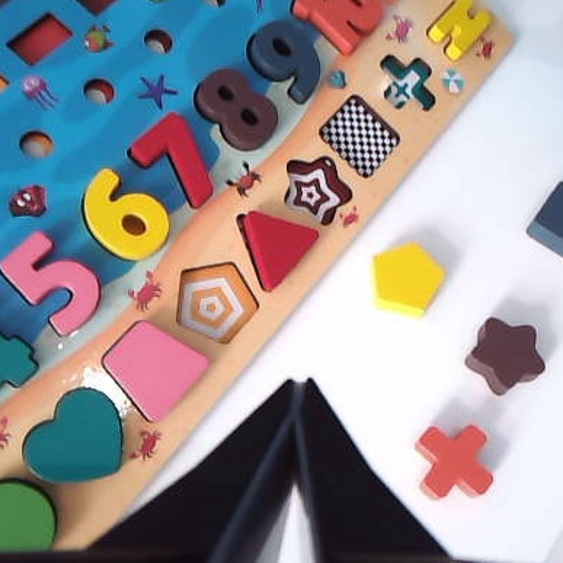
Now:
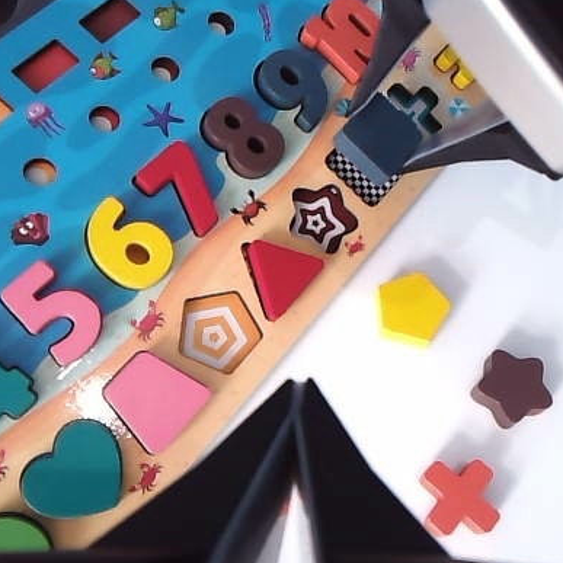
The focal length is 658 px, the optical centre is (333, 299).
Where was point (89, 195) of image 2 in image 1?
[85, 167]
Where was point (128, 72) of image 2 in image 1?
[121, 44]
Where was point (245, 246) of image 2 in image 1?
[240, 218]
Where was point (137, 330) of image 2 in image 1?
[135, 301]
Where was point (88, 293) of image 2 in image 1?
[85, 263]
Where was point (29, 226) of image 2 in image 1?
[27, 198]
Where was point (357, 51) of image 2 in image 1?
[349, 22]
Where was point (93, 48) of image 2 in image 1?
[87, 21]
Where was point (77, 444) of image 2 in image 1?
[78, 412]
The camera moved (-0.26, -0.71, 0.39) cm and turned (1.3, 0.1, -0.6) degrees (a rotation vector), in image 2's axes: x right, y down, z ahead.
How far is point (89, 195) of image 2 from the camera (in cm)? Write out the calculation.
Same point in image 1: (85, 167)
Lens distortion: small
Corrected for the turn = (85, 167) rotated by (-1.3, -0.1, 0.6) degrees = (86, 180)
Shift in y = 180 - 195 = -15 px
Pixels from centre = 180 - 299 = -119 px
Depth = (focal length · move down - pixels from centre · move ahead) / shift = (658 · (-0.71) - (-119) · 0.39) / (-15) = (-467.18 - (-46.41)) / (-15) = -420.77 / (-15) = 28.1 cm
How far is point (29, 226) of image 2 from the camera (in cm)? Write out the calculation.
Same point in image 1: (27, 198)
Lens distortion: small
Corrected for the turn = (27, 198) rotated by (-1.3, -0.1, 0.6) degrees = (28, 210)
Shift in y = 210 - 226 = -16 px
Pixels from centre = 210 - 299 = -89 px
Depth = (focal length · move down - pixels from centre · move ahead) / shift = (658 · (-0.71) - (-89) · 0.39) / (-16) = (-467.18 - (-34.71)) / (-16) = -432.47 / (-16) = 27.0 cm
